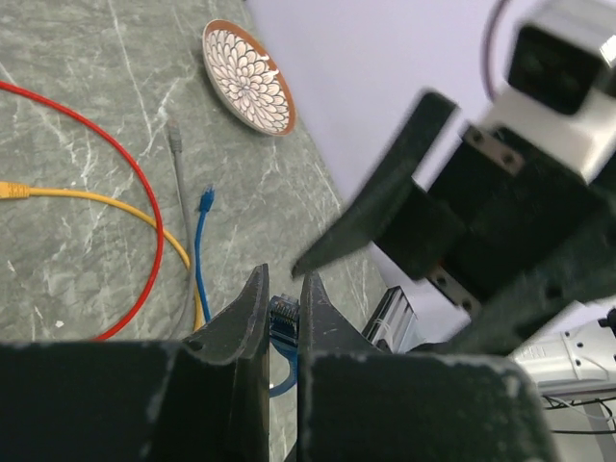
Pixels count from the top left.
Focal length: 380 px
I'd like the distance from the camera to the spot at <243, 41>.
[a] 116 cm [b] 20 cm [c] 36 cm [d] 64 cm
d
I'd like the distance from the camera to the spot at <588, 261>.
[a] 7 cm [b] 11 cm [c] 5 cm [d] 16 cm
d
I'd like the distance from the camera to the spot at <150, 278>.
[a] 65 cm [b] 37 cm [c] 114 cm
b
